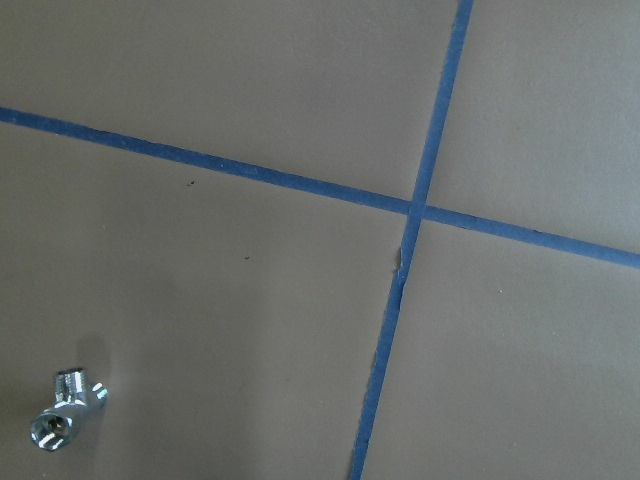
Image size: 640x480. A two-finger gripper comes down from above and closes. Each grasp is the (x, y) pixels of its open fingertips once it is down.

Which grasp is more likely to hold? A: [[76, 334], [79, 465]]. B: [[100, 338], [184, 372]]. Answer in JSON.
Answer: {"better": "A", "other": "misses"}

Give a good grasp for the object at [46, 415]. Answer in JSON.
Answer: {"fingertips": [[31, 386], [115, 420]]}

